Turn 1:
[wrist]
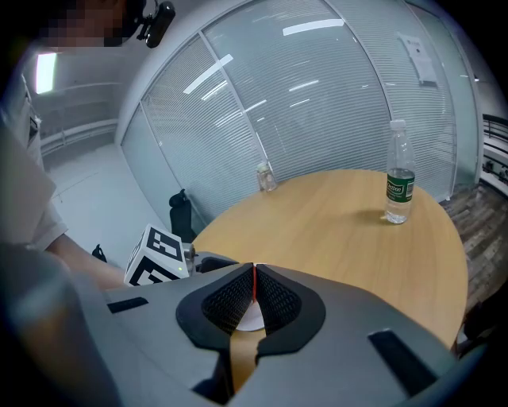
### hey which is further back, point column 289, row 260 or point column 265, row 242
Point column 265, row 242.

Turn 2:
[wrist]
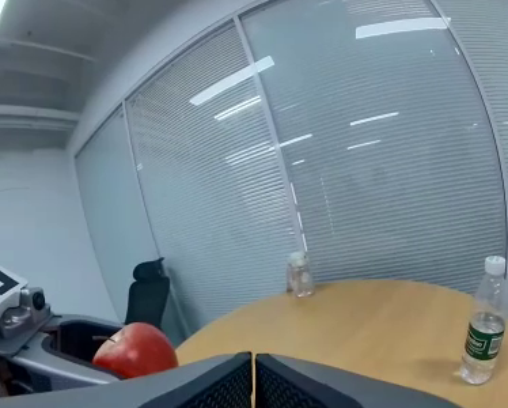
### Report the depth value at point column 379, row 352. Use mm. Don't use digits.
Three hundred thirty millimetres.

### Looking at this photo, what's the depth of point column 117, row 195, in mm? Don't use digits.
One thousand five hundred ninety-seven millimetres.

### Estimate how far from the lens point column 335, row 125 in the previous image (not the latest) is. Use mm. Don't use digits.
Six hundred forty-seven millimetres.

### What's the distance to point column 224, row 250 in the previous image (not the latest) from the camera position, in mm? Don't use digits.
Four hundred two millimetres.

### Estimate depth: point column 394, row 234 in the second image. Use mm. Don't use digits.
Eight hundred twenty-two millimetres.

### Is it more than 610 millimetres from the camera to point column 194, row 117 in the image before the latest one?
Yes.

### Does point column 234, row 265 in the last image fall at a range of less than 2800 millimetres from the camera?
Yes.

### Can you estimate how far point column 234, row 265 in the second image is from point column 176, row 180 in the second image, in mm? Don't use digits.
Six hundred seventy-three millimetres.

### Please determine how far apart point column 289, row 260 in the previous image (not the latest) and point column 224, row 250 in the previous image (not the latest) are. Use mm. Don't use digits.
Two hundred thirty-six millimetres.

